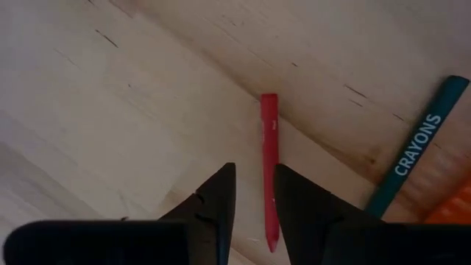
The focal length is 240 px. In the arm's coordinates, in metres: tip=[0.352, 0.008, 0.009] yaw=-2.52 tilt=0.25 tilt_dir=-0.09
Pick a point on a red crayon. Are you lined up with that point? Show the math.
Red crayon: pixel (268, 98)
Going straight down, the gripper lands at: (262, 162)
Offset right in the picture ≈ 0.003 m
Offset up in the picture ≈ 0.035 m
Picture right, in the arm's axes = (cos(yaw), sin(yaw)) = (cos(-2.52), sin(-2.52)) = (-0.813, -0.582)
Picture up, in the arm's axes = (-sin(yaw), cos(yaw)) = (0.582, -0.813)
Move = offset right × picture right + offset up × picture up = 0.003 × (-0.813, -0.582) + 0.035 × (0.582, -0.813) = (0.018, -0.030) m
Target = tip + move = (0.352, 0.008) + (0.018, -0.030) = (0.370, -0.022) m
Distance to move = √(0.018² + (-0.030)²) = 0.035 m
Lined up (within 0.02 m)? 0.035 ≥ 0.02, so no
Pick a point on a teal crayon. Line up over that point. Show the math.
Teal crayon: pixel (453, 85)
Going straight down, the gripper lands at: (262, 162)
Offset right in the picture ≈ 0.085 m
Offset up in the picture ≈ 0.040 m
Picture right, in the arm's axes = (cos(yaw), sin(yaw)) = (cos(-2.52), sin(-2.52)) = (-0.813, -0.582)
Picture up, in the arm's axes = (-sin(yaw), cos(yaw)) = (0.582, -0.813)
Move = offset right × picture right + offset up × picture up = 0.085 × (-0.813, -0.582) + 0.040 × (0.582, -0.813) = (-0.046, -0.082) m
Target = tip + move = (0.352, 0.008) + (-0.046, -0.082) = (0.306, -0.074) m
Distance to move = √((-0.046)² + (-0.082)²) = 0.094 m
Lined up to begin with (within 0.02 m)? 0.094 ≥ 0.02, so no
